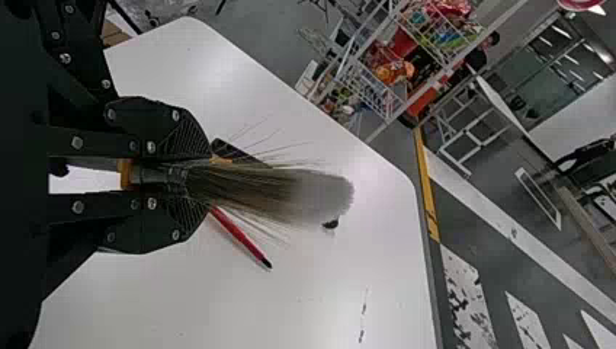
**Question:** Along the camera's viewing axis, how much farther is the spot at pixel x=558, y=22 than the spot at pixel x=183, y=333?
1: 831 cm
2: 510 cm
**Answer:** 2: 510 cm

**Question:** In terms of depth, which comes first from the camera: the spot at pixel x=422, y=170 or the spot at pixel x=544, y=246?
1: the spot at pixel x=544, y=246
2: the spot at pixel x=422, y=170
**Answer:** 2: the spot at pixel x=422, y=170

**Question:** What is the direct line distance between the spot at pixel x=260, y=330 and the spot at pixel x=100, y=133?
1: 50 cm
2: 7 cm
3: 26 cm
4: 14 cm
**Answer:** 3: 26 cm

**Question:** What's the depth of the spot at pixel x=140, y=82 in this frame?
1: 156 cm
2: 301 cm
3: 81 cm
4: 42 cm
**Answer:** 4: 42 cm

**Question:** Along the viewing direction, how far away is the spot at pixel x=100, y=133?
1: 8 cm
2: 12 cm
**Answer:** 2: 12 cm

**Question:** At what distance from the camera does the spot at pixel x=260, y=330 appear?
1: 31 cm
2: 108 cm
3: 58 cm
**Answer:** 1: 31 cm

